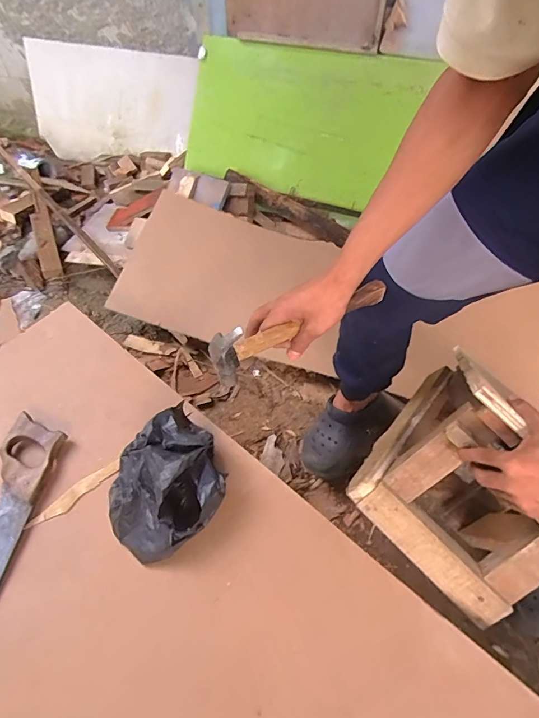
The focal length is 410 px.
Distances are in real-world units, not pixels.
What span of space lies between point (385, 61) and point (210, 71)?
55.1cm

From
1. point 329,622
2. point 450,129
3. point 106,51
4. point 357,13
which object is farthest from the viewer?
point 106,51

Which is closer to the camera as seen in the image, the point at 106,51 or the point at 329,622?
the point at 329,622

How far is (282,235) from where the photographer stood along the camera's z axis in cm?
131.3

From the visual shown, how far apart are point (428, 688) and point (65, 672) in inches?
17.42

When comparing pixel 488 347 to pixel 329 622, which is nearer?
pixel 329 622

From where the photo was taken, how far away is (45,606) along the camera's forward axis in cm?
56.7

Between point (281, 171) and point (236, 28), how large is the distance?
491 mm

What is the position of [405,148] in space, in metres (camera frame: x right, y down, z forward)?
(0.141, -0.219, 0.404)

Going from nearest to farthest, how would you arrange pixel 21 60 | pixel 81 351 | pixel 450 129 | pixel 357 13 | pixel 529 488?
1. pixel 450 129
2. pixel 529 488
3. pixel 81 351
4. pixel 357 13
5. pixel 21 60

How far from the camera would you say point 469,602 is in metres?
0.59

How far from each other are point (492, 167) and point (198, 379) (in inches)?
34.73

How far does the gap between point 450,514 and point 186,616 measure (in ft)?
1.66

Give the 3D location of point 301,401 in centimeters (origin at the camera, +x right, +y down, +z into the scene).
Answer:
(8.8, 11.1, 112.0)

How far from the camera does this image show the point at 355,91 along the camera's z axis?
1.24 meters

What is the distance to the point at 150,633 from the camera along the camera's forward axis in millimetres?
551

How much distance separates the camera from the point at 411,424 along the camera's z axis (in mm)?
665

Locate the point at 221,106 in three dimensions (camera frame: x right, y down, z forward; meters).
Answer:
(-0.159, -0.840, 1.294)

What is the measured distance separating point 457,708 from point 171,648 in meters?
0.35

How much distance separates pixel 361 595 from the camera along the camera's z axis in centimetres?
57.0

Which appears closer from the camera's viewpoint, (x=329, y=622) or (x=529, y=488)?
(x=529, y=488)

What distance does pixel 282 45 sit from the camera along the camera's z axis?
123.6 cm

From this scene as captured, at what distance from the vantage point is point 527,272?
473mm
